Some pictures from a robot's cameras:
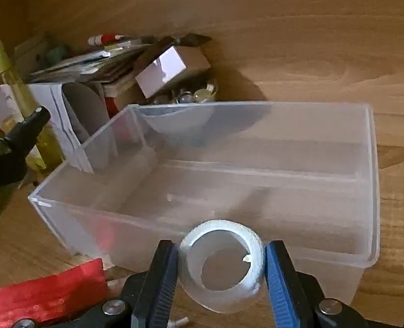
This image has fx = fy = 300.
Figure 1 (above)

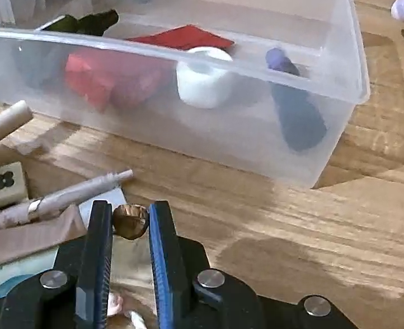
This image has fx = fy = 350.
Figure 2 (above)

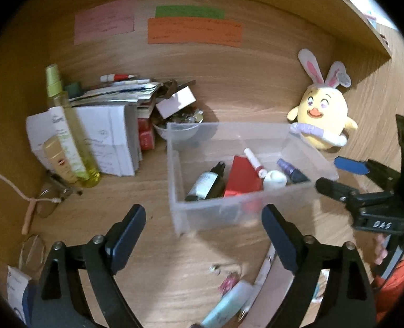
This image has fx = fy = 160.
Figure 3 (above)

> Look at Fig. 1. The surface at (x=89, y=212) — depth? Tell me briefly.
Somewhere near 7.7 inches.
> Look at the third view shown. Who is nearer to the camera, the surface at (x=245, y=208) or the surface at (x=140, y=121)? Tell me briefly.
the surface at (x=245, y=208)
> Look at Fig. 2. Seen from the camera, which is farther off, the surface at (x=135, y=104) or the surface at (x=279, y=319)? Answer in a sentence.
I'd go with the surface at (x=135, y=104).
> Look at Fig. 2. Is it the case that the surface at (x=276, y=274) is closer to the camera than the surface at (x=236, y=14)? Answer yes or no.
yes
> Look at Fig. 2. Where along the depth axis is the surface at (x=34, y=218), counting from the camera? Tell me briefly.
Close to 6.7 inches.
